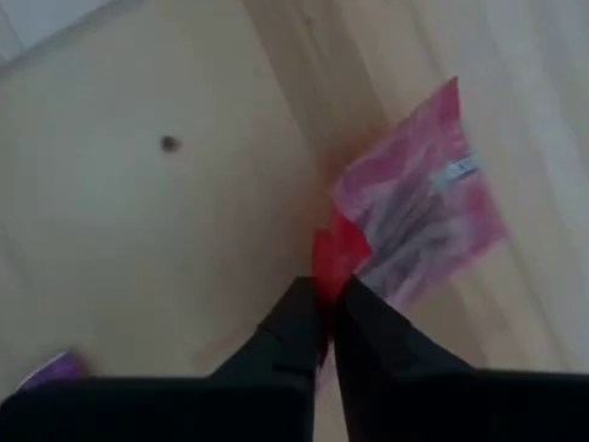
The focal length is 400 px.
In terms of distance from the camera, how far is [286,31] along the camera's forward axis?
0.126 metres

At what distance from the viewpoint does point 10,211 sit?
0.117 meters

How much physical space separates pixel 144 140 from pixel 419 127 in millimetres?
87

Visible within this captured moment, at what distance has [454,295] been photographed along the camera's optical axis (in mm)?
142

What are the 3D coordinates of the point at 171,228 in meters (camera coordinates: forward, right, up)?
(0.125, -0.039, -0.003)

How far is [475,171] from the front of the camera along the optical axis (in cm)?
13.8

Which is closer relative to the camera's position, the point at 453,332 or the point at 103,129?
the point at 103,129

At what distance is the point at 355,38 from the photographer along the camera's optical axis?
130 mm

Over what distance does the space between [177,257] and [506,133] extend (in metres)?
0.118

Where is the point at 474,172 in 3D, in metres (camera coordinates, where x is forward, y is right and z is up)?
(0.138, 0.060, 0.016)

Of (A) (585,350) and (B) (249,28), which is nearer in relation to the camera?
(B) (249,28)

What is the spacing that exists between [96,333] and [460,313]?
0.403 ft

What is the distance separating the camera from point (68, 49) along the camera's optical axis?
0.382 feet

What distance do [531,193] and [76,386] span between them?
0.498ft

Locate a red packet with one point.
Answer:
(419, 215)

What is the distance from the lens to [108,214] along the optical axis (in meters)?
0.122

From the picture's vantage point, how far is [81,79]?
118mm
